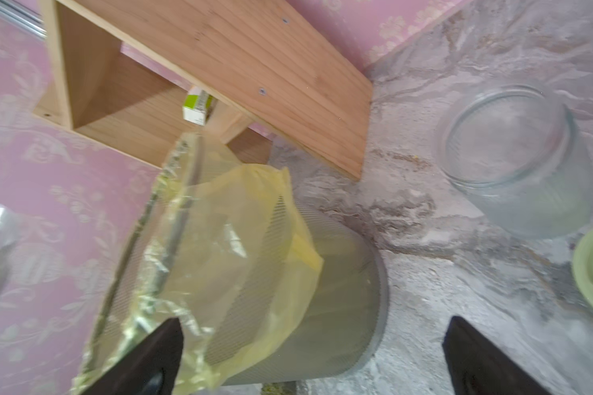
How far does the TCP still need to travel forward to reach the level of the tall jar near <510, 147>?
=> approx. 10.3 cm
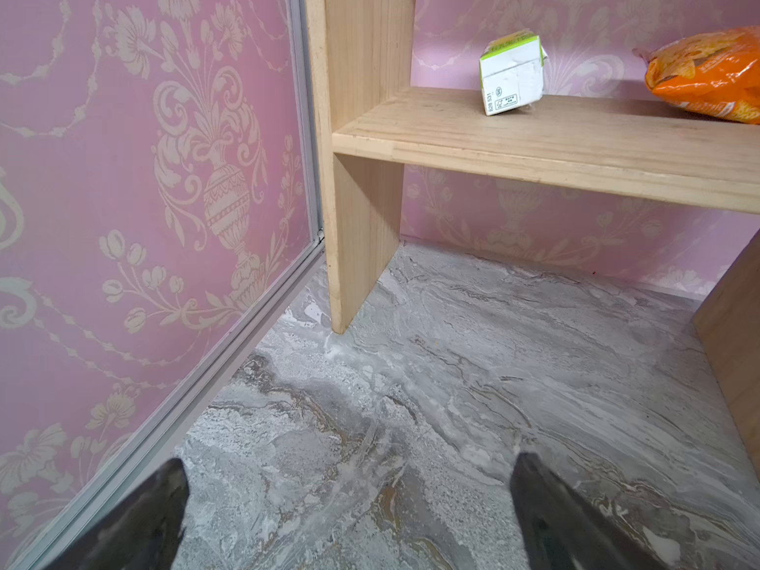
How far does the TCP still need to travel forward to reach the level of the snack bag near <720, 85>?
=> approx. 20.5 cm
